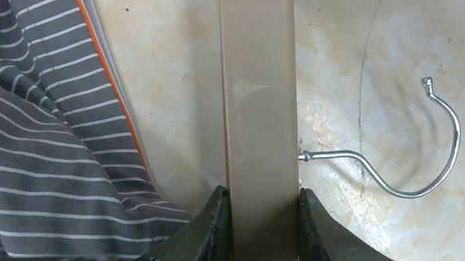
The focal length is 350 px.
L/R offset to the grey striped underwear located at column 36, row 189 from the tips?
For the fingers to line up with the grey striped underwear located at column 36, row 189, the hand should shift 3.4 inches to the left.
